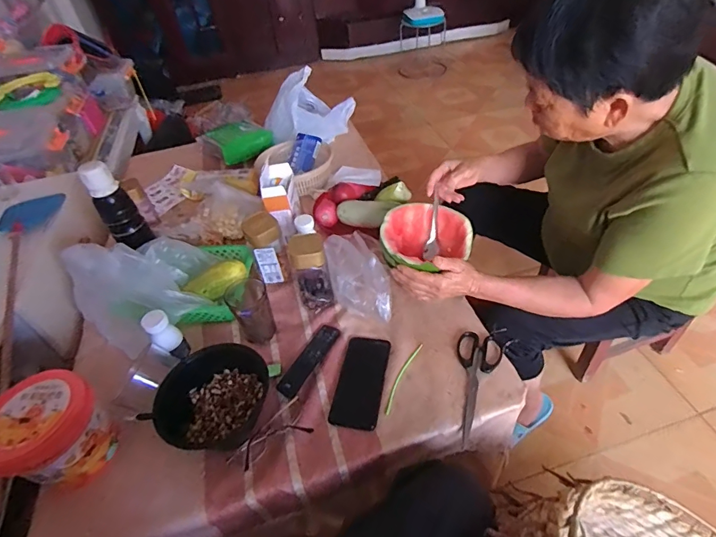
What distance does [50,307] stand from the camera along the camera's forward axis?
2.525ft

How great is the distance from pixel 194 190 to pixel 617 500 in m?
1.10

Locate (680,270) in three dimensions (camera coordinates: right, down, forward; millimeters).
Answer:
(500, 4, 625)

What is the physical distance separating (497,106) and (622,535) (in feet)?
7.62

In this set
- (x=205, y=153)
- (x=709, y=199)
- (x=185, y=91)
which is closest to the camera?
(x=709, y=199)

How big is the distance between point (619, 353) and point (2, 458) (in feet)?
4.13

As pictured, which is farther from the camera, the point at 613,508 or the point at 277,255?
the point at 277,255

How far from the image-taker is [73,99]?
1.30 metres

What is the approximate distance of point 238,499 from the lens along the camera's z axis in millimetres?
586

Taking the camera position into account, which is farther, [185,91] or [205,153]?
[185,91]

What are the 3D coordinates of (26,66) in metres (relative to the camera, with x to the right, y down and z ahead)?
(-1.081, -0.661, 1.371)

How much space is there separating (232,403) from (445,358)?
0.36 metres

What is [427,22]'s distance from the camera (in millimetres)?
2505

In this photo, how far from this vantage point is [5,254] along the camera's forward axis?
0.86 meters

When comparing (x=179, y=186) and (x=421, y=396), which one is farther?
(x=179, y=186)

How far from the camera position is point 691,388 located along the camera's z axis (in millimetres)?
1072

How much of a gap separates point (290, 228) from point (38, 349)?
50.8 cm

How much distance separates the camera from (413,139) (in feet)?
7.21

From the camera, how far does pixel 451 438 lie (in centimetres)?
62.5

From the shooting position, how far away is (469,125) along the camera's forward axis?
2.16 meters

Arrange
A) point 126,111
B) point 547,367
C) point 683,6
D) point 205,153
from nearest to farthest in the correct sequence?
point 683,6
point 547,367
point 205,153
point 126,111

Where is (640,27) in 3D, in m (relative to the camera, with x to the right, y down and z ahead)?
(0.319, -0.272, 0.452)

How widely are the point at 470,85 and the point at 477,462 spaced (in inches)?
97.16
